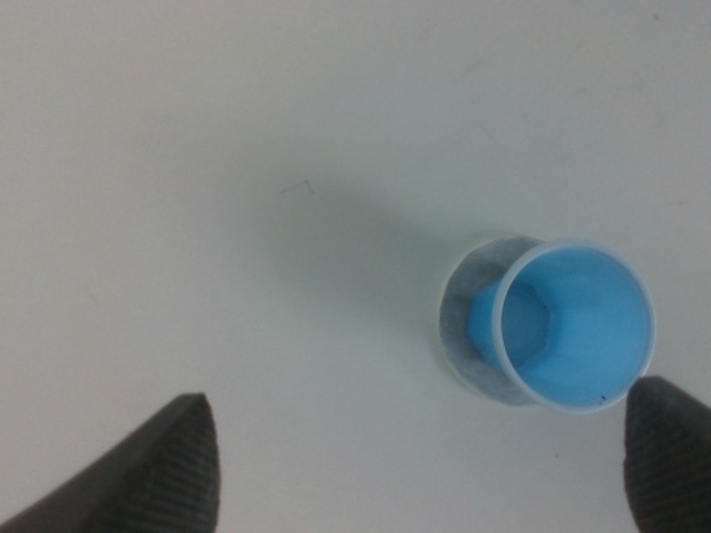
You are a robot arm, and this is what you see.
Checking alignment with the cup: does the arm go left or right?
Right
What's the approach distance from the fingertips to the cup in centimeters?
22.0 cm
